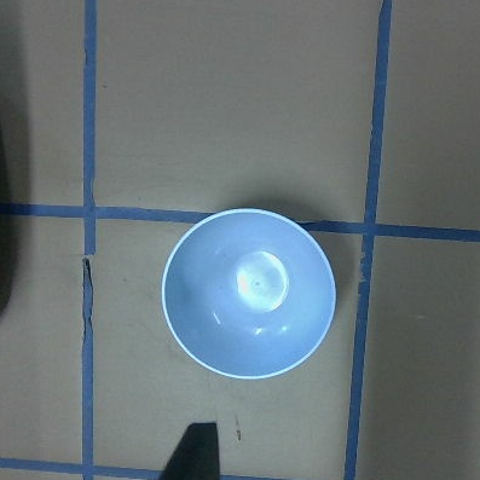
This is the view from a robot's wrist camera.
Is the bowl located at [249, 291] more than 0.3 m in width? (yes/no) No
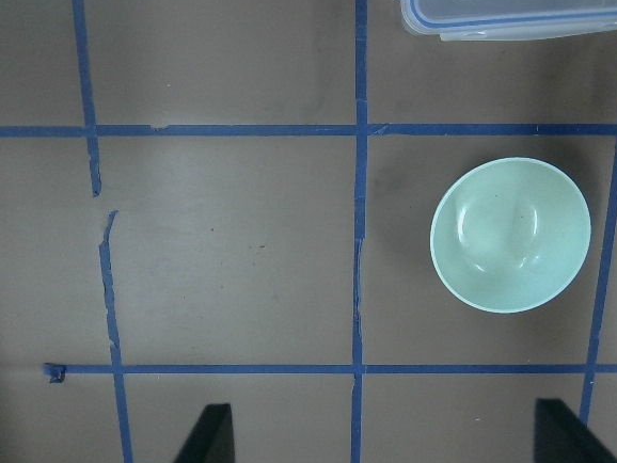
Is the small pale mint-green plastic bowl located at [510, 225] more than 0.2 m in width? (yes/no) No
